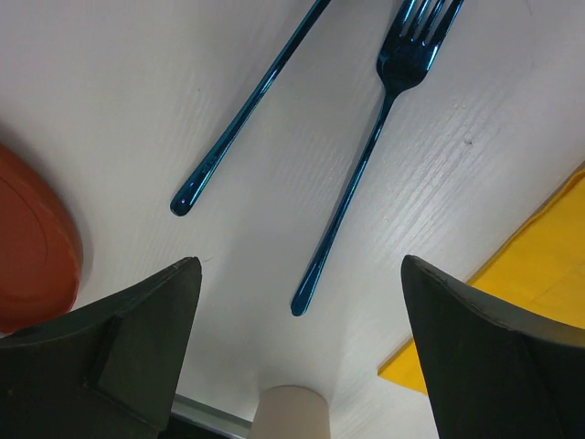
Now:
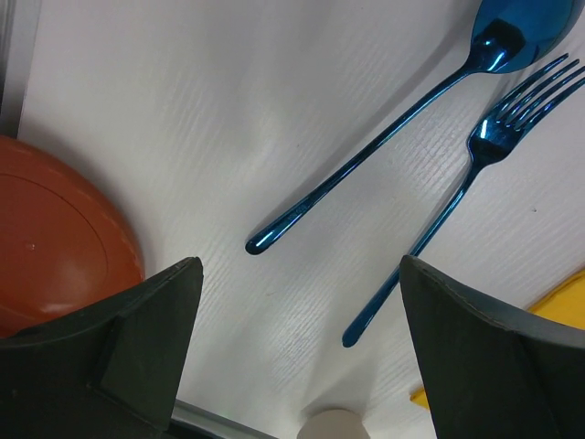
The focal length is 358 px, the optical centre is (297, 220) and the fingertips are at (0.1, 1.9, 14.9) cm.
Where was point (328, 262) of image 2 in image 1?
[256, 217]
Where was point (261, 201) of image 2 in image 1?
[175, 156]
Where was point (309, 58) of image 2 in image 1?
out of view
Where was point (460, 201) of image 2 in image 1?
[379, 136]
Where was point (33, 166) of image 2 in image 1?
out of view
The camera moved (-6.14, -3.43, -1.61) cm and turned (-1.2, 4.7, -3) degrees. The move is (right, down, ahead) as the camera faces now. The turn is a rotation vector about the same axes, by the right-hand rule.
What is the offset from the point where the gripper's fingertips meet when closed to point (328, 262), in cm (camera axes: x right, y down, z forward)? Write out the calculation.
In image 1: (256, 217)
Lens distortion: small
Corrected for the turn = (256, 217) rotated by (1.2, -4.7, 3) degrees = (226, 206)
Parallax in x = 226 - 328 = -102 px
Pixels from centre = 226 - 297 = -71 px
Depth = (focal length * move right - pixels from centre * move ahead) / parallax = (358 * (-6.14) - (-71) * (-1.61)) / (-102) = (-2198.12 - 114.31) / (-102) = -2312.43 / (-102) = 22.7 cm
Right of the camera = (x - centre x) * depth / focal length = (328 - 297) * 22.7 / 358 = 2.0 cm
Down from the camera = (y - centre y) * depth / focal length = (262 - 220) * 22.7 / 358 = 2.7 cm
Offset = (right, down, depth) - fingertips = (2.0, 2.7, 22.7) - (0.1, 1.9, 14.9) = (1.9, 0.8, 7.8) cm
Between the fingers? no
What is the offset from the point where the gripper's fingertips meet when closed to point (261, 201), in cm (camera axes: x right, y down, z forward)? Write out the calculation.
In image 1: (175, 156)
Lens distortion: small
Corrected for the turn = (175, 156) rotated by (1.2, -4.7, 3) degrees = (145, 139)
Parallax in x = 145 - 261 = -116 px
Pixels from centre = 145 - 297 = -152 px
Depth = (focal length * move right - pixels from centre * move ahead) / parallax = (358 * (-6.14) - (-152) * (-1.61)) / (-116) = (-2198.12 - 244.72) / (-116) = -2442.84 / (-116) = 21.1 cm
Right of the camera = (x - centre x) * depth / focal length = (261 - 297) * 21.1 / 358 = -2.1 cm
Down from the camera = (y - centre y) * depth / focal length = (201 - 220) * 21.1 / 358 = -1.1 cm
Offset = (right, down, depth) - fingertips = (-2.1, -1.1, 21.1) - (0.1, 1.9, 14.9) = (-2.2, -3.0, 6.2) cm
Between the fingers? no
